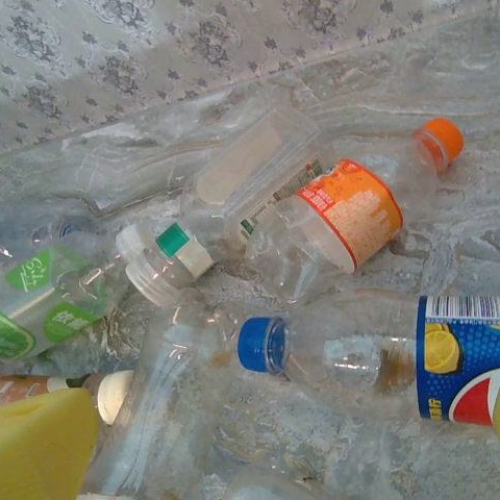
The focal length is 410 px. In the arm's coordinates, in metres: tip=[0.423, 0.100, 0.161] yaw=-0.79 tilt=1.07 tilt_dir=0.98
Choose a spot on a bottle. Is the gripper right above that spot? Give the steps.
Bottle: at (325, 229)
Spot straight below the gripper: (394, 467)
Gap right in the image ≈ -0.012 m
Gap up in the image ≈ 0.113 m
Image right, in the arm's axes = (cos(yaw), sin(yaw)) = (cos(-0.79), sin(-0.79)) = (0.704, -0.710)
Image up, in the arm's axes = (-sin(yaw), cos(yaw)) = (0.710, 0.704)
Move = gap right × image right + gap up × image up = -0.012 × (0.704, -0.710) + 0.113 × (0.710, 0.704) = (0.072, 0.088) m
New position = tip + move = (0.423, 0.100) + (0.072, 0.088) = (0.495, 0.188) m
Distance to move = √(0.072² + 0.088²) = 0.114 m
Lined up (within 0.02 m)? 0.114 ≥ 0.02, so no
